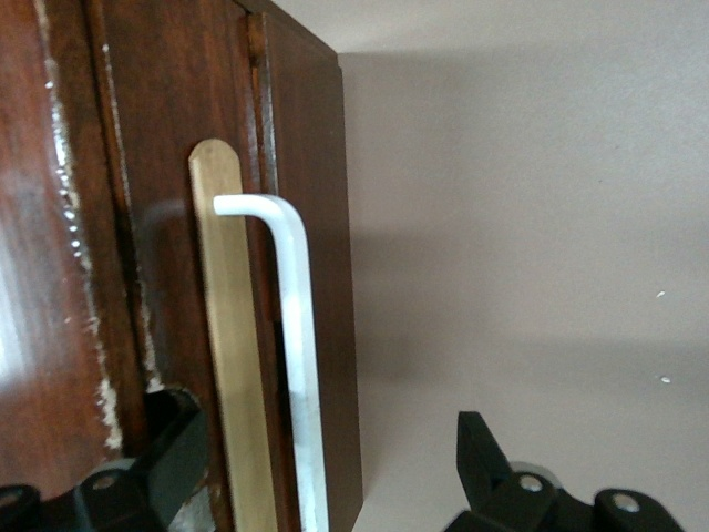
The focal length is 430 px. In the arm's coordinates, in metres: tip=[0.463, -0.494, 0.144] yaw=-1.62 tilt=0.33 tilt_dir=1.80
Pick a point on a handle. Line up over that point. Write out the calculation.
Handle: at (297, 355)
Going straight down, the gripper lands at: (409, 321)
Offset right in the image ≈ -0.013 m
Offset up in the image ≈ 0.030 m (as if seen from straight overhead; perspective puts the point's pixel below the landing spot)
Image right, in the arm's axes = (cos(yaw), sin(yaw)) = (cos(-1.62), sin(-1.62)) = (-0.049, -0.999)
Image up, in the arm's axes = (-sin(yaw), cos(yaw)) = (0.999, -0.049)
Move = offset right * image right + offset up * image up = -0.013 * (-0.049, -0.999) + 0.030 * (0.999, -0.049) = (0.031, 0.012) m
Goal = tip + move = (0.463, -0.494) + (0.031, 0.012) = (0.494, -0.482) m
Distance to move = sqrt(0.031^2 + 0.012^2) = 0.033 m
Lined up before the move (within 0.02 m)? 0.033 >= 0.02, so no
